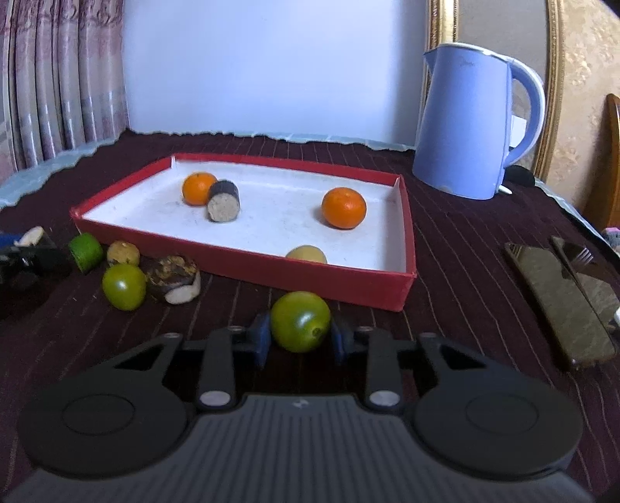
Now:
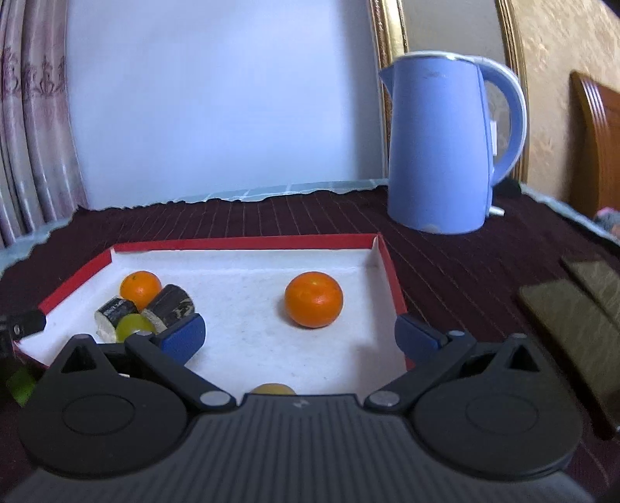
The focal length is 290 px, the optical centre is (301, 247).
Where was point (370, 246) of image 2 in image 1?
[392, 184]
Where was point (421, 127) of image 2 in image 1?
[450, 104]
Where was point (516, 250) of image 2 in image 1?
[513, 221]
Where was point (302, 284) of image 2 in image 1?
[337, 192]
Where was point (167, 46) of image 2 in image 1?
out of view
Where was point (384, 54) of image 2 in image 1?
[434, 38]
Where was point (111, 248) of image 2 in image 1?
[172, 156]
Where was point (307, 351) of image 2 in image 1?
[333, 241]
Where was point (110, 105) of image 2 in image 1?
[166, 41]
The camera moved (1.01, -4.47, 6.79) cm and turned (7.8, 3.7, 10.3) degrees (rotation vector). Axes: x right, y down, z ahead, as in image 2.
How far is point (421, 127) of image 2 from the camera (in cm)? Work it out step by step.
In image 1: (450, 104)
Lens distortion: too large to triangulate
Estimated depth ≈ 31.1 cm
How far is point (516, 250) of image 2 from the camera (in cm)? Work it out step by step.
In image 1: (513, 221)
Lens distortion: too large to triangulate
Estimated depth ≈ 27.1 cm
